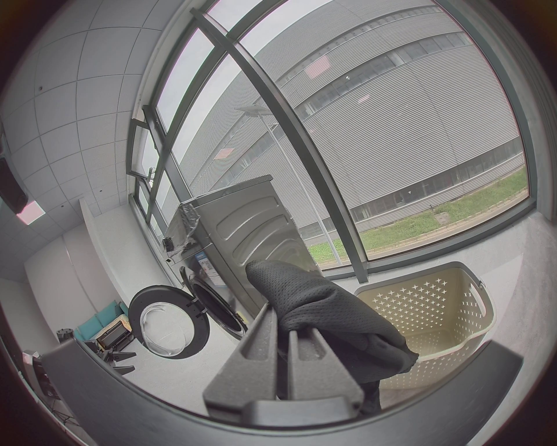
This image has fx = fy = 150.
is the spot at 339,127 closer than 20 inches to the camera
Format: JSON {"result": false}
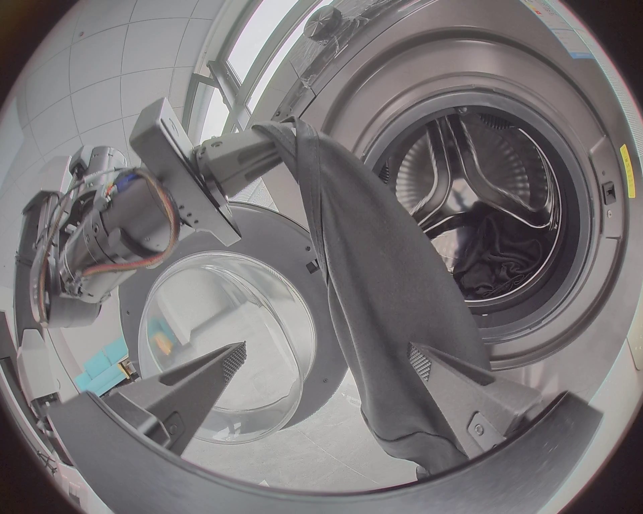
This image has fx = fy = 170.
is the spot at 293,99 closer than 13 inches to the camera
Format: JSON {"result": true}
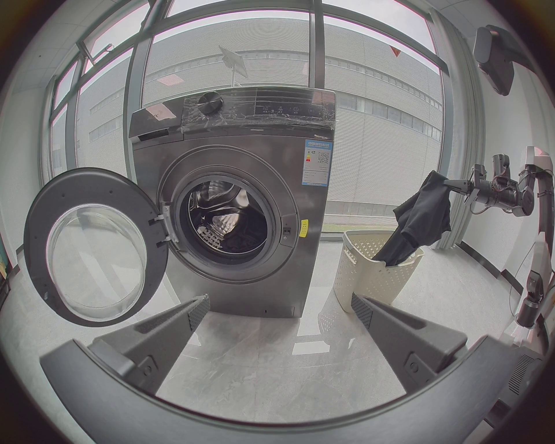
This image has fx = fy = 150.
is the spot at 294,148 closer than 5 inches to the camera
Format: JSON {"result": false}
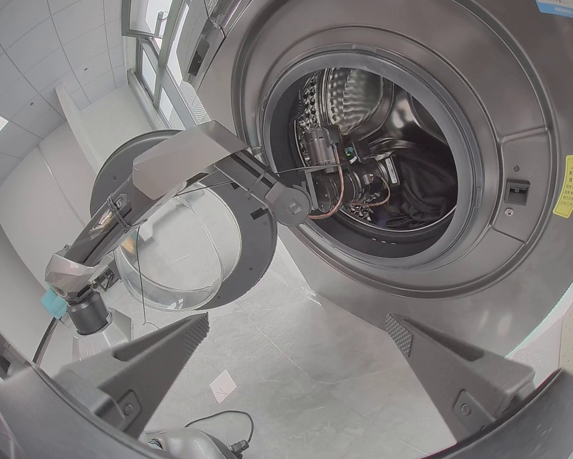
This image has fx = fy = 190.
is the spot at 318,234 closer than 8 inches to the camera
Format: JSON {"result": false}
